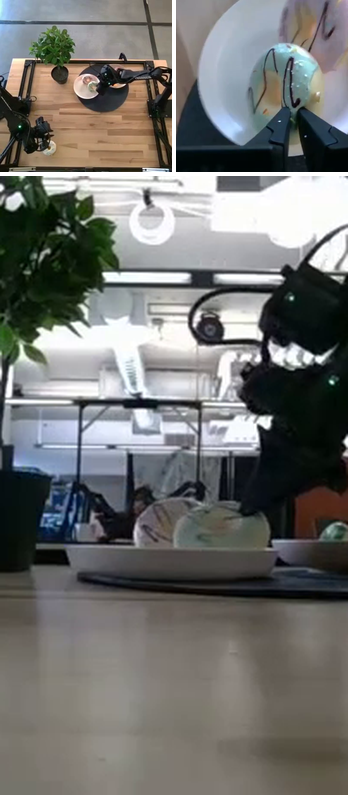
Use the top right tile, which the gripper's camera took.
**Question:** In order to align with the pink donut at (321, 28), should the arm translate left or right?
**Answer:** right

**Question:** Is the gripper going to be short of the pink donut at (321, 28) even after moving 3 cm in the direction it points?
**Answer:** yep

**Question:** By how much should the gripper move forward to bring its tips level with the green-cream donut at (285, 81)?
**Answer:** 0.8 cm

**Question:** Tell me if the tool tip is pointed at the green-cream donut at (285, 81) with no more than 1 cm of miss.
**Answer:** nope

